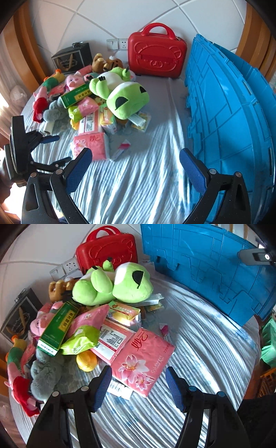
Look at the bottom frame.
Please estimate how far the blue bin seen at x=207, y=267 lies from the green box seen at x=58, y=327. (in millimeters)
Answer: Approx. 435 millimeters.
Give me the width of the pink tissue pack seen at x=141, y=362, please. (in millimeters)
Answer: Approx. 85 millimeters.
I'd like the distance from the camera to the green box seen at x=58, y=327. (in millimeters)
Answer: Approx. 203 millimeters.
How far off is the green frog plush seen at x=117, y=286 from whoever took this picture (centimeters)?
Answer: Approx. 20.9 centimeters.
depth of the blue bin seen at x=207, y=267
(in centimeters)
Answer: Approx. 20.9 centimeters.
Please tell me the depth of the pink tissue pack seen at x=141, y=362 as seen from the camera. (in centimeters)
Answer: Approx. 19.0 centimeters.
